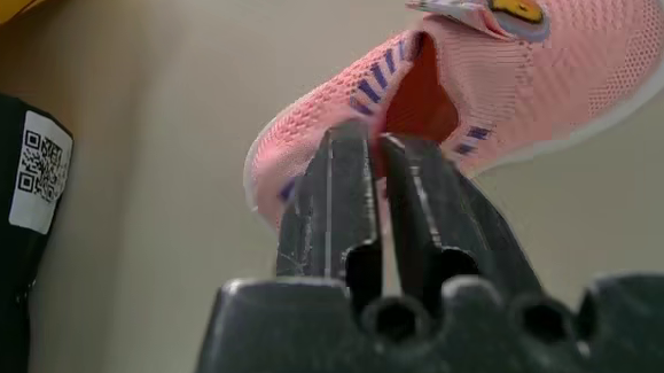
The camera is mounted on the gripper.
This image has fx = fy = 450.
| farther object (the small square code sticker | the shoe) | The small square code sticker. |
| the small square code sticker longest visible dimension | 5.0 centimeters. |
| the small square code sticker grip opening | 2.1 centimeters. |
